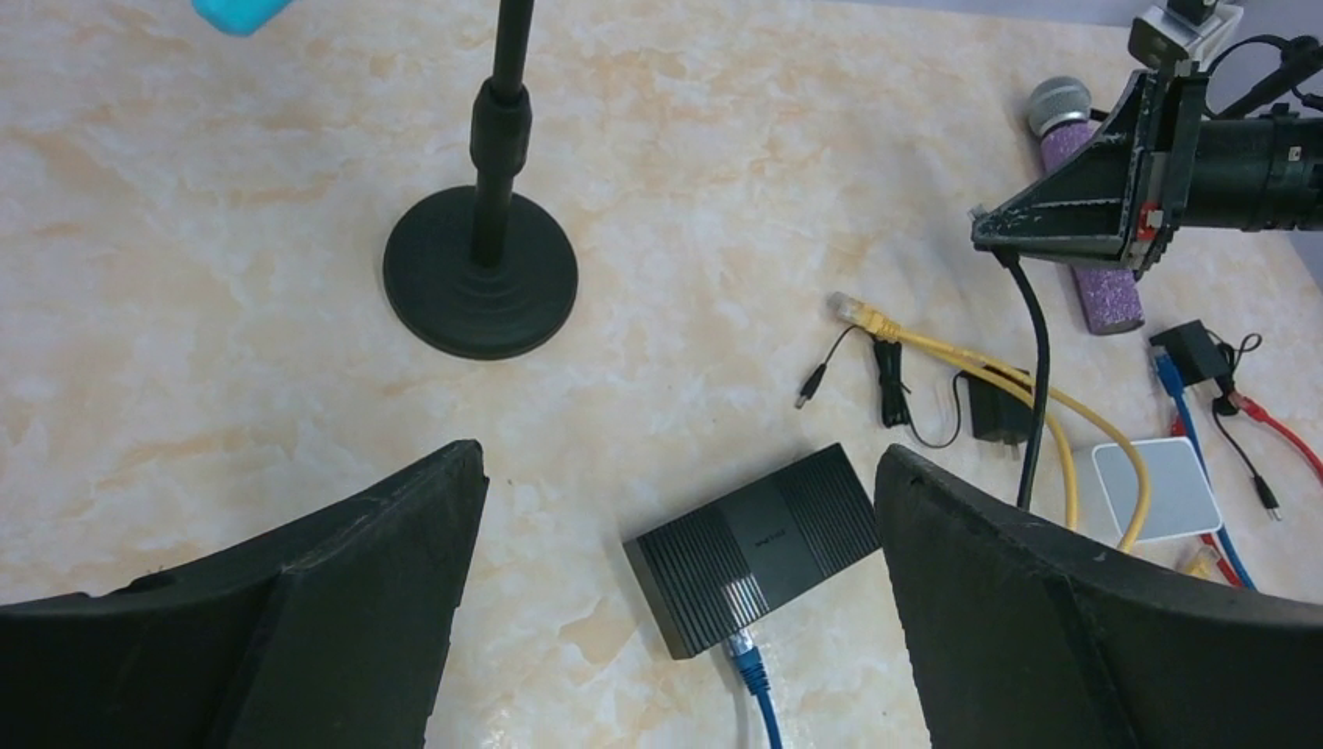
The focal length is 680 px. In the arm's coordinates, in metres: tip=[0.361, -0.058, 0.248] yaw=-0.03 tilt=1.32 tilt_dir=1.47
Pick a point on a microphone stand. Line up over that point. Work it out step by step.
Microphone stand: pixel (479, 269)
Going straight down, the gripper lands at: (549, 591)
Gap right in the image ≈ -0.056 m
Gap up in the image ≈ 0.168 m
Image right, in the arm's axes = (cos(yaw), sin(yaw)) = (cos(-0.03), sin(-0.03)) = (1.000, -0.030)
Image up, in the arm's axes = (-sin(yaw), cos(yaw)) = (0.030, 1.000)
Move = gap right × image right + gap up × image up = -0.056 × (1.000, -0.030) + 0.168 × (0.030, 1.000) = (-0.051, 0.170) m
New position = tip + move = (0.361, -0.058) + (-0.051, 0.170) = (0.310, 0.112) m
Distance to move = √((-0.051)² + 0.170²) = 0.177 m
Lined up to begin with (within 0.02 m)? 0.177 ≥ 0.02, so no
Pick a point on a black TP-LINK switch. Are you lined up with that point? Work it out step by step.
Black TP-LINK switch: pixel (727, 562)
Going straight down, the gripper lands at: (549, 591)
Gap right in the image ≈ 0.089 m
Gap up in the image ≈ 0.016 m
Image right, in the arm's axes = (cos(yaw), sin(yaw)) = (cos(-0.03), sin(-0.03)) = (1.000, -0.030)
Image up, in the arm's axes = (-sin(yaw), cos(yaw)) = (0.030, 1.000)
Move = gap right × image right + gap up × image up = 0.089 × (1.000, -0.030) + 0.016 × (0.030, 1.000) = (0.089, 0.013) m
New position = tip + move = (0.361, -0.058) + (0.089, 0.013) = (0.450, -0.045) m
Distance to move = √(0.089² + 0.013²) = 0.090 m
Lined up (within 0.02 m)? 0.090 ≥ 0.02, so no
